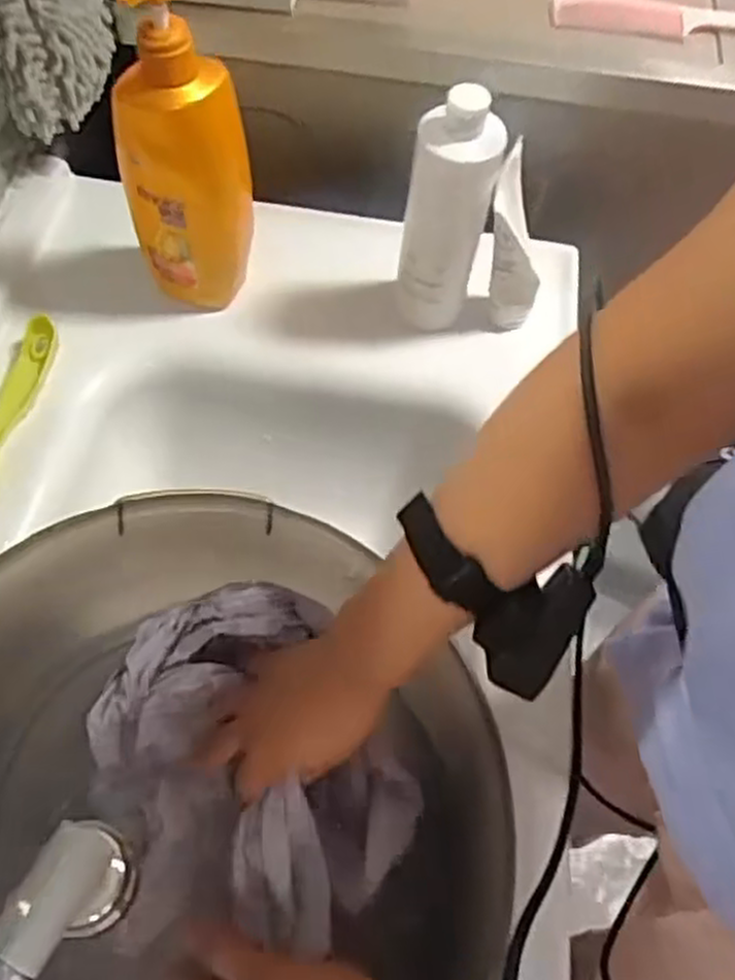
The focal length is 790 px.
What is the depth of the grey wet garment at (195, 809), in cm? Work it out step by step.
Edge pixels: (256, 583), (256, 942)
Physical span ~ 23.0 cm
Span in pixels = 942 - 583 = 359 px
Depth = focal length * physical span / span in pixels = 790 * 23.0 / 359 = 50.6 cm
